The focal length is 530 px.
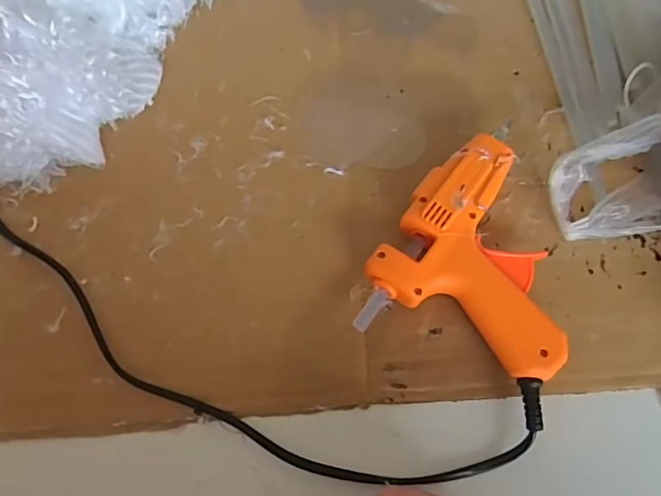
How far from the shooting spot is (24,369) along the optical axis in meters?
0.28

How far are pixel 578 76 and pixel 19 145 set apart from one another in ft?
1.17

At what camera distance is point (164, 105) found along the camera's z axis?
0.35 meters

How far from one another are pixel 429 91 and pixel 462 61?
3.4 centimetres

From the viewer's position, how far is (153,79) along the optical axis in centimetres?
35.5

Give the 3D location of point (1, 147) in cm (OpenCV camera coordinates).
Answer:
(-19.1, -5.7, 32.1)

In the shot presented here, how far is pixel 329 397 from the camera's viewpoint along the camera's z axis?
28.0cm

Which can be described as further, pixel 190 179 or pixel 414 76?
pixel 414 76

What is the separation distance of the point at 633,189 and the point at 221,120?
0.26 m

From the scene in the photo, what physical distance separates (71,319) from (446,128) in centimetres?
25.0

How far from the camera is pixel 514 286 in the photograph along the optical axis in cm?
27.5

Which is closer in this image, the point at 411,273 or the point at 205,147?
the point at 411,273

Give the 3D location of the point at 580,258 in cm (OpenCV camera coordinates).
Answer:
(14.8, 0.7, 30.9)

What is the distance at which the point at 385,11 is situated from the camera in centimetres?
38.6

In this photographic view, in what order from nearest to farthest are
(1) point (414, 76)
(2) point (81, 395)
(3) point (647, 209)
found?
(2) point (81, 395), (3) point (647, 209), (1) point (414, 76)

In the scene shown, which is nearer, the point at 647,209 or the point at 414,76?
the point at 647,209

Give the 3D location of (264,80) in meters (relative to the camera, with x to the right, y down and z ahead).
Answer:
(-0.043, -0.110, 0.362)

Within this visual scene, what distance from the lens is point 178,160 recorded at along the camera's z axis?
334 millimetres

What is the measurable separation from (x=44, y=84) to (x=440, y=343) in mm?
272

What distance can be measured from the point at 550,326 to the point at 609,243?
8.3 centimetres

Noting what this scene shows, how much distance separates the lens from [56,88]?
1.057ft

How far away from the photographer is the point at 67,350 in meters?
0.28

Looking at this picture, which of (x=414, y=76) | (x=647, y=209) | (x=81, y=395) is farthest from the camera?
(x=414, y=76)
